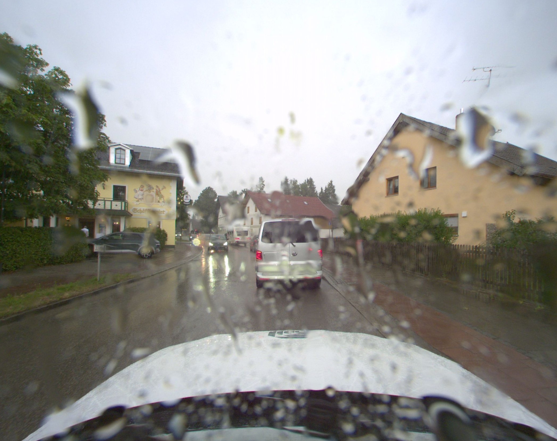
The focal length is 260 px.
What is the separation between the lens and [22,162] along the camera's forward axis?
8.49 meters

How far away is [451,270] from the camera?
6992mm

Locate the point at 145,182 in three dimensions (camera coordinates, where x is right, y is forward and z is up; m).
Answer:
(-11.87, 23.77, 3.32)

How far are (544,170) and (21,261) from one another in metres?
21.8

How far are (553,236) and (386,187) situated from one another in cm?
1059

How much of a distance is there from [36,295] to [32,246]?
5.51 meters

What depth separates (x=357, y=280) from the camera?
25.6 ft

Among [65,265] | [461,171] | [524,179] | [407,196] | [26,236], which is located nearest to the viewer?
[26,236]

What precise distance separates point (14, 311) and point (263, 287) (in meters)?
4.99

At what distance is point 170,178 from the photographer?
2454cm

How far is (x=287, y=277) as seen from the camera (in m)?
6.59

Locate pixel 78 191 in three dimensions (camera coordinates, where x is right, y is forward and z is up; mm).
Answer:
(-7991, 10706, 1118)

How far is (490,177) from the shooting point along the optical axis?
454 inches

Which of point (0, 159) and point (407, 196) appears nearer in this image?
point (0, 159)

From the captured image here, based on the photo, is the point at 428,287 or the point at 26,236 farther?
the point at 26,236

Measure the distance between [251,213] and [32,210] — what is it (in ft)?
133

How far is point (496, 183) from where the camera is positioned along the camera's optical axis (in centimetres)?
1132

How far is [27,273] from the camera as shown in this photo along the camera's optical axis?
9.47 meters

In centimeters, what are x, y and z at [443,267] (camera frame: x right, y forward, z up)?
(479, 730, -136)

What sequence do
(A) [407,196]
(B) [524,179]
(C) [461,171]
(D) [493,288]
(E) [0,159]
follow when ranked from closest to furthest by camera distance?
(D) [493,288] → (E) [0,159] → (B) [524,179] → (C) [461,171] → (A) [407,196]

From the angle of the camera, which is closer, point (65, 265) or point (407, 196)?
point (65, 265)

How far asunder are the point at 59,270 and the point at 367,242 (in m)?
13.2

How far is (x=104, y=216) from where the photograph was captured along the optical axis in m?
22.5
